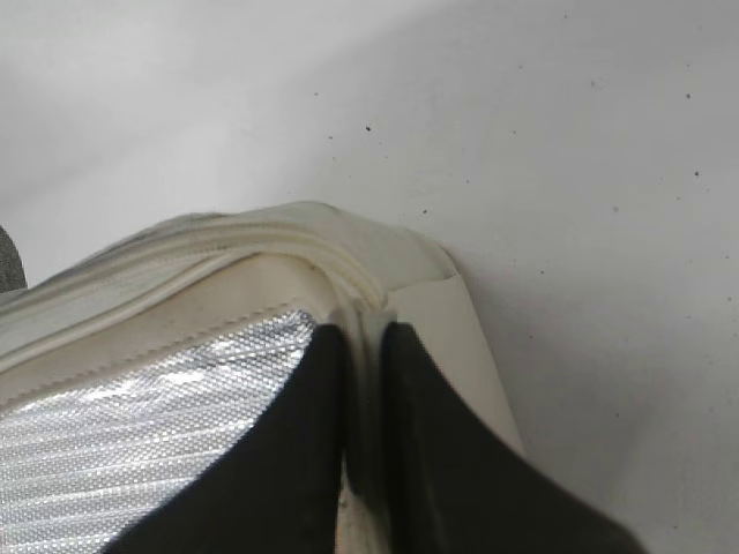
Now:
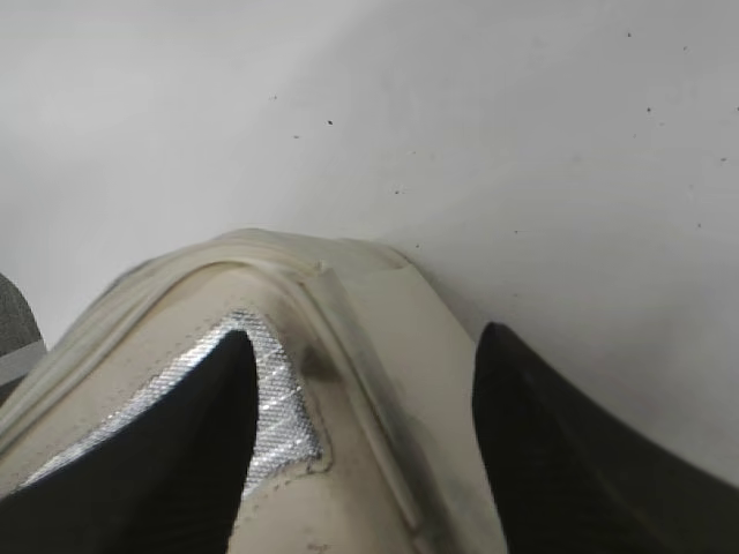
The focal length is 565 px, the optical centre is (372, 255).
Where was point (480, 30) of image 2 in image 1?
[531, 54]
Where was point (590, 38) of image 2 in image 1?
[643, 82]
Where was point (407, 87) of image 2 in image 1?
[444, 99]
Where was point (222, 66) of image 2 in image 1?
[252, 43]
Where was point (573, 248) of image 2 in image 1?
[589, 295]
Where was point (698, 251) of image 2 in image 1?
[717, 318]
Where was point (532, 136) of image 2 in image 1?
[567, 173]
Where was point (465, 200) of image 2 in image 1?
[486, 226]
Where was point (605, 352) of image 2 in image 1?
[605, 406]
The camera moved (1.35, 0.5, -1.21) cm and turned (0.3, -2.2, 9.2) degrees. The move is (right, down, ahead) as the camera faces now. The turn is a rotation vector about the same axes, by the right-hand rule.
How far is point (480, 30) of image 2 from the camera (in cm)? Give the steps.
Same point in image 1: (531, 54)
Lens distortion: small
Without the rotation = (531, 54) rotated by (-0.3, 2.2, -9.2) degrees = (520, 30)
Parallax in x = 520 - 480 = 40 px
Pixels from centre = 520 - 372 = 148 px
Depth = (focal length * move right - pixels from centre * move ahead) / parallax = (565 * 1.35 - 148 * (-1.21)) / 40 = (762.75 - (-179.08)) / 40 = 941.83 / 40 = 23.5 cm
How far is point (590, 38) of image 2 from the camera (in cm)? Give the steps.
Same point in image 1: (643, 82)
Lens distortion: small
Without the rotation = (643, 82) rotated by (-0.3, 2.2, -9.2) degrees = (638, 39)
Parallax in x = 638 - 590 = 48 px
Pixels from centre = 638 - 372 = 266 px
Depth = (focal length * move right - pixels from centre * move ahead) / parallax = (565 * 1.35 - 266 * (-1.21)) / 48 = (762.75 - (-321.86)) / 48 = 1084.61 / 48 = 22.6 cm
